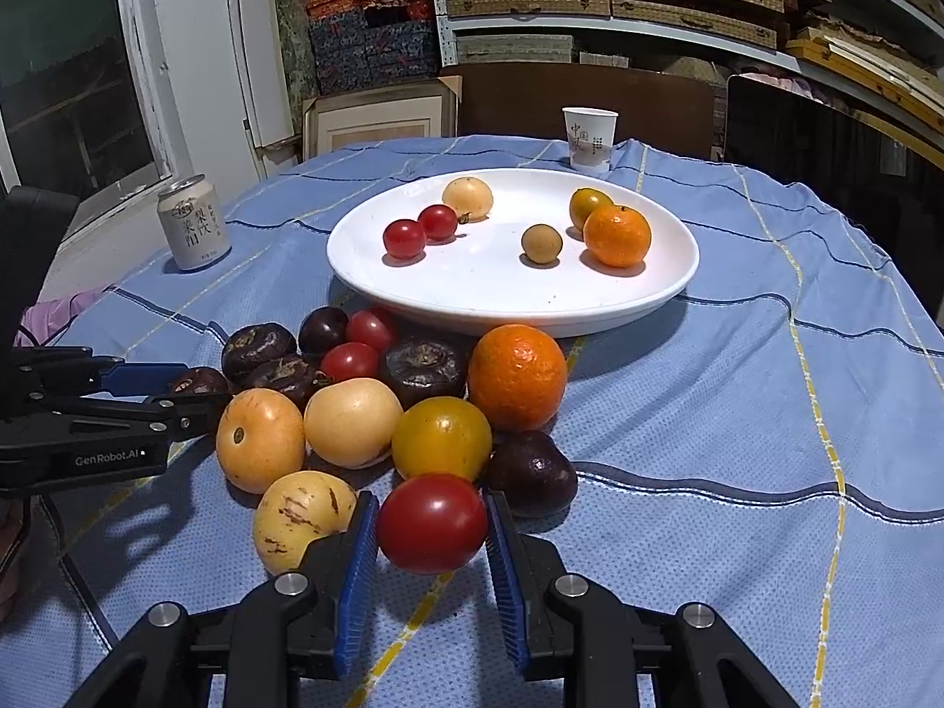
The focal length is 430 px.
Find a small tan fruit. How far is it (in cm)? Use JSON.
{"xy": [541, 243], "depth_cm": 26.5}
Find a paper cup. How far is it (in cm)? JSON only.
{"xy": [589, 138], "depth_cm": 44.2}
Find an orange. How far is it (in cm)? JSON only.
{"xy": [617, 236], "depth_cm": 24.6}
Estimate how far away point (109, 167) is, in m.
0.947
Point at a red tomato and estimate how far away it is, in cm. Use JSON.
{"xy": [432, 524], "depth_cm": 10.7}
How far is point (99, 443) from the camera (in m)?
0.112
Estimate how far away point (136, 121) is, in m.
0.948
